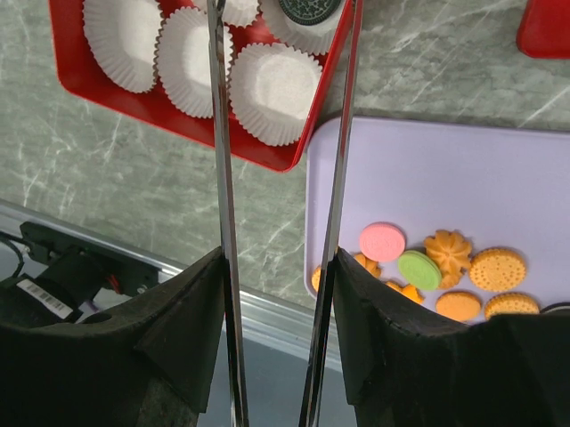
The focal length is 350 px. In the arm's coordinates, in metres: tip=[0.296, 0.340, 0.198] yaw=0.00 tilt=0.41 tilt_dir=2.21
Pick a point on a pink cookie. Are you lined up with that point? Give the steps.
Pink cookie: at (383, 240)
Where the gripper would land: (339, 126)
Gap right in the picture: about 0.050 m
Gap up in the picture: about -0.110 m
Picture right, in the arm's axes = (cos(yaw), sin(yaw)) = (cos(0.00), sin(0.00)) = (1.000, 0.000)
Picture up, in the arm's axes = (-sin(yaw), cos(yaw)) = (0.000, 1.000)
Move = gap right * picture right + gap up * picture up = 0.050 * (1.000, 0.000) + (-0.110) * (0.000, 1.000) = (0.050, -0.110) m
Target = tip + move = (0.296, 0.340) + (0.050, -0.110) = (0.346, 0.230) m
Distance to move = sqrt(0.050^2 + (-0.110)^2) = 0.121 m
Lined up (within 0.02 m)? 0.121 >= 0.02, so no
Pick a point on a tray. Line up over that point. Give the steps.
Tray: at (492, 184)
Where the gripper would land: (339, 126)
Gap right in the picture: about 0.131 m
Gap up in the picture: about -0.041 m
Picture right, in the arm's axes = (cos(yaw), sin(yaw)) = (cos(0.00), sin(0.00)) = (1.000, 0.000)
Picture up, in the arm's axes = (-sin(yaw), cos(yaw)) = (0.000, 1.000)
Move = gap right * picture right + gap up * picture up = 0.131 * (1.000, 0.000) + (-0.041) * (0.000, 1.000) = (0.131, -0.041) m
Target = tip + move = (0.296, 0.340) + (0.131, -0.041) = (0.427, 0.299) m
Distance to move = sqrt(0.131^2 + (-0.041)^2) = 0.137 m
Lined up before the move (within 0.02 m)? 0.137 >= 0.02, so no
